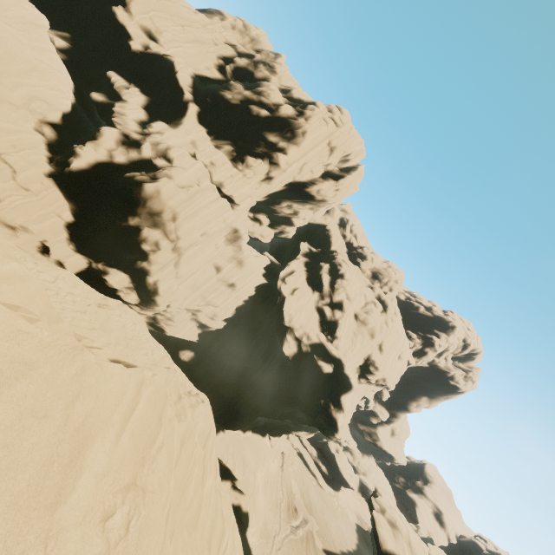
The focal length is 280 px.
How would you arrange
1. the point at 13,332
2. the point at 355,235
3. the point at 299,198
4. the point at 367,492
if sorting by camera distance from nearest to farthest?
the point at 13,332
the point at 299,198
the point at 355,235
the point at 367,492

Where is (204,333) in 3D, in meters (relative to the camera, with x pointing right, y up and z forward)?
(-9.13, -6.97, 34.56)

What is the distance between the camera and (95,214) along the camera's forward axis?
2638cm

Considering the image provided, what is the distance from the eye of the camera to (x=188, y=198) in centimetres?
2625

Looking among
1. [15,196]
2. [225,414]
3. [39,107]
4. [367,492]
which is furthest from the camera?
[367,492]

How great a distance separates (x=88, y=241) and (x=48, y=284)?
1624 cm

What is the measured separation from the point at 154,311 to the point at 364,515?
69953 millimetres

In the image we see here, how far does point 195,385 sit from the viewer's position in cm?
3219

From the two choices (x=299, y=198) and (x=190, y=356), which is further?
(x=299, y=198)

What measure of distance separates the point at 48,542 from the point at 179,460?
6392 millimetres

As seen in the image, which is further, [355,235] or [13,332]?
[355,235]

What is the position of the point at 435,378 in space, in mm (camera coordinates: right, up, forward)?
(36286, -23163, 63625)

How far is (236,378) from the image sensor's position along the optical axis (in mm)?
34625

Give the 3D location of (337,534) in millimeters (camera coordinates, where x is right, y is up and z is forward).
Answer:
(10296, -43925, 47406)

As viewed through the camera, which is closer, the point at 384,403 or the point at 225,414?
the point at 225,414

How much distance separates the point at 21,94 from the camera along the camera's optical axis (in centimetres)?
2328

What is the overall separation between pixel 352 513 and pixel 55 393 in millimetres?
71212

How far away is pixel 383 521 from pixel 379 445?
49315mm

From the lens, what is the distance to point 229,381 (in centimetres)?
3428

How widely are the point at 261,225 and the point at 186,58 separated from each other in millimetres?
23815

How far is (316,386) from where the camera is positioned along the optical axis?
32.8 m

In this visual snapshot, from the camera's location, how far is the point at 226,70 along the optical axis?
37.2 metres

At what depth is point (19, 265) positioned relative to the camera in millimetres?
6277
